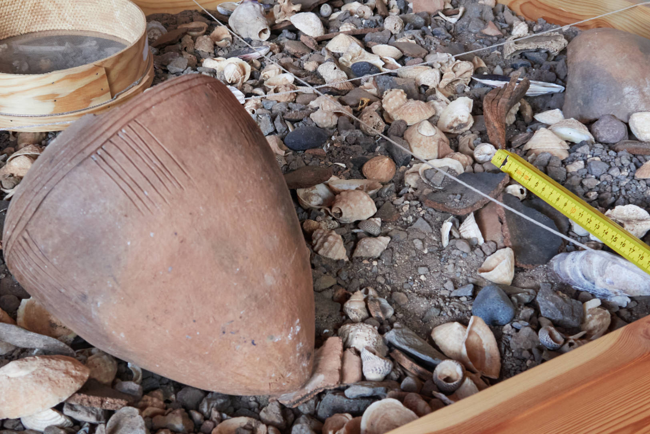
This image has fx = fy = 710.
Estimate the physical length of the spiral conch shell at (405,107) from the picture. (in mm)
52

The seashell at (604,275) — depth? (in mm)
534

